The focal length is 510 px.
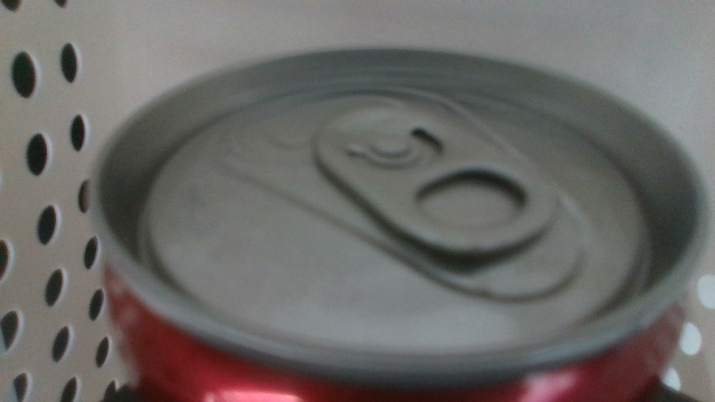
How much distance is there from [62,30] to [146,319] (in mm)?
92

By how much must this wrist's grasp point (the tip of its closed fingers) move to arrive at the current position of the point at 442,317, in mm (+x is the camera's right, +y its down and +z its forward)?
(19, 0, 15)

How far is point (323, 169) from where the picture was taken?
0.492ft

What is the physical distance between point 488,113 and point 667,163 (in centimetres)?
4.7

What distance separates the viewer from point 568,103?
13.4cm

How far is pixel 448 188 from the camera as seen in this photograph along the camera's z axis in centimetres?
14.9

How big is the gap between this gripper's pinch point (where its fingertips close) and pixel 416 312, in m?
0.02

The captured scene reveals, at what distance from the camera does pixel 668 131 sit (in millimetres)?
157

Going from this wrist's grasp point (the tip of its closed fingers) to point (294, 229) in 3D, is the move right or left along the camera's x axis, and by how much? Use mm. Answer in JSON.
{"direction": "left", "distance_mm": 22}

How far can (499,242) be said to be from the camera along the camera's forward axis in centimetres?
14.5

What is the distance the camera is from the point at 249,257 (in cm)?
14.0

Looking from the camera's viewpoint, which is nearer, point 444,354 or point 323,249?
point 444,354

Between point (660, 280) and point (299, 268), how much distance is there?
97 millimetres

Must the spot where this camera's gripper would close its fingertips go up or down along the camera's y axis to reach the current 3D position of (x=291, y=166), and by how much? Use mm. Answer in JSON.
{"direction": "up", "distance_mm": 41}

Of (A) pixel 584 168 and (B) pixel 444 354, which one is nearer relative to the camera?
(B) pixel 444 354

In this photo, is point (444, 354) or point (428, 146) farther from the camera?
point (428, 146)

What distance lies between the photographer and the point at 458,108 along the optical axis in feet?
0.48

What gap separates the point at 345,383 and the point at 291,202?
59 millimetres

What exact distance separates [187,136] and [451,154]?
7.6 cm

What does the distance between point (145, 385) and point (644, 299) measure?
0.12 meters

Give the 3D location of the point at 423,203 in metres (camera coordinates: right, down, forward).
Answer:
(0.019, 0.001, 0.148)

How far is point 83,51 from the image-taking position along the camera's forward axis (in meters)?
0.16

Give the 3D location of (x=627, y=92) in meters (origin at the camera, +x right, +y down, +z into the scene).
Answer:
(0.093, -0.037, 0.175)

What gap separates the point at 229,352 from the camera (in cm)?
9.3

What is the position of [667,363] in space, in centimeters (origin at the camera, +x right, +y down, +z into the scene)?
(8.1, 4.3, 13.3)
